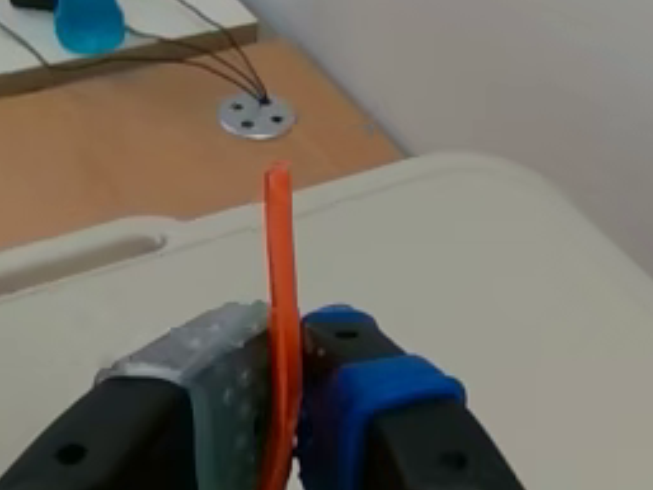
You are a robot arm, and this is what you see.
Q1. How far away does the spot at (x=77, y=189) sit from the point where this was shot?
A1. 34.4 inches.

Q2. Depth reading at the spot at (x=19, y=44)?
A2. 39.5 inches.

Q3. Taking depth into account, what's the distance between the spot at (x=161, y=176) and the spot at (x=151, y=443)?
A3. 32.2 inches.

Q4. Which is nearer to us in this shot, the spot at (x=161, y=176) or the spot at (x=151, y=443)?
A4. The spot at (x=151, y=443).

Q5. From the camera, how far is the spot at (x=481, y=379)?
A5. 18.2 inches.

Q6. Would you say the spot at (x=443, y=196) or the spot at (x=186, y=105) is farther from the camera?
A6. The spot at (x=186, y=105).

Q7. How much is the distance from the spot at (x=481, y=379) to the spot at (x=186, y=105)?
A7. 23.3 inches.

